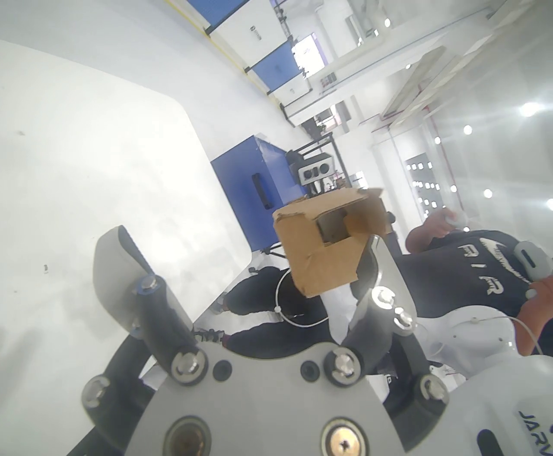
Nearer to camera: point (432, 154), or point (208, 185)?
point (208, 185)
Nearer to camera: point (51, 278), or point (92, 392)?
point (92, 392)
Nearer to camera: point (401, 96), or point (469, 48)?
point (469, 48)
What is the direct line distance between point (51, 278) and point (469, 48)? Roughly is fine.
664 cm
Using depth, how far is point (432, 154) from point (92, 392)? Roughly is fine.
812 cm
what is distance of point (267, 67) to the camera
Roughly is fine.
427 cm
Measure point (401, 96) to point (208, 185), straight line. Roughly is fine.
814 cm
